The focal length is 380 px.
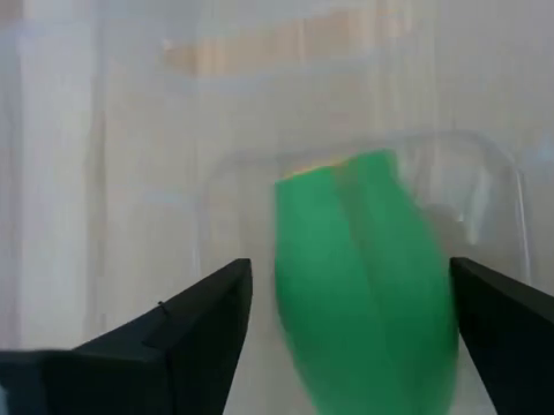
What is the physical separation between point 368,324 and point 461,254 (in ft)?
0.157

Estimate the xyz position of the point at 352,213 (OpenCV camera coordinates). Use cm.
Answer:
(2.1, 0.2, 10.2)

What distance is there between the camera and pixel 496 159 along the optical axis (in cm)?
11.8

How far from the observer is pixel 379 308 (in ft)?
0.313

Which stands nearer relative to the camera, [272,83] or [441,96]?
[441,96]

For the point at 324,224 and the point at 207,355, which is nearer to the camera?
the point at 207,355

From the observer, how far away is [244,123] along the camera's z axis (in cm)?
15.0

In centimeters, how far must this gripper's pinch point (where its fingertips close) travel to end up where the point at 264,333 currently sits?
5.3

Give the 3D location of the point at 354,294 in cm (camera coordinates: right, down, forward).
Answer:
(2.1, 2.3, 9.7)

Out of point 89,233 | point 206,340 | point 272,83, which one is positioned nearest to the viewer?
point 206,340

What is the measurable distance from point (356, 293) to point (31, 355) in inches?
2.95

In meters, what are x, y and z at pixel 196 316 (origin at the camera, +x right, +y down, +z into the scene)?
(-0.014, 0.020, 0.070)

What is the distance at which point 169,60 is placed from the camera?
0.536ft

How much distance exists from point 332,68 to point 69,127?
123 millimetres

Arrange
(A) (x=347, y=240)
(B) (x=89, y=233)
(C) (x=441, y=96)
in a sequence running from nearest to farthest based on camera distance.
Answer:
(A) (x=347, y=240) → (C) (x=441, y=96) → (B) (x=89, y=233)

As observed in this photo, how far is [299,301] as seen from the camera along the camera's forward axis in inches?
4.10

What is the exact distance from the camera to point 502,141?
0.118m

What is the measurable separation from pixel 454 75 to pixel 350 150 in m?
0.044

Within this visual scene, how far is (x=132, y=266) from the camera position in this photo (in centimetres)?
16.5

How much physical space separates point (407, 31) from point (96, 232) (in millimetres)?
152

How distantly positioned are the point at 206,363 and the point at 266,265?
71 millimetres

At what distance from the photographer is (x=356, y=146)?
13.4 cm

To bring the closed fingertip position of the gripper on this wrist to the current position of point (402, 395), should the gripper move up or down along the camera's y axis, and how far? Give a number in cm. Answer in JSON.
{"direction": "down", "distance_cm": 3.1}

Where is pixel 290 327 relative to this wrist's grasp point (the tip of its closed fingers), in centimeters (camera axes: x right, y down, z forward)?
(-1.7, 1.6, 0.1)

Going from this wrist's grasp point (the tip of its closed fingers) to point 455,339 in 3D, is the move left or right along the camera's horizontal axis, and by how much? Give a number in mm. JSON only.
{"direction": "right", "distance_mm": 29}

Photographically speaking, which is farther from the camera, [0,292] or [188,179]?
[0,292]

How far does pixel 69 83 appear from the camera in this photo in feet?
0.595
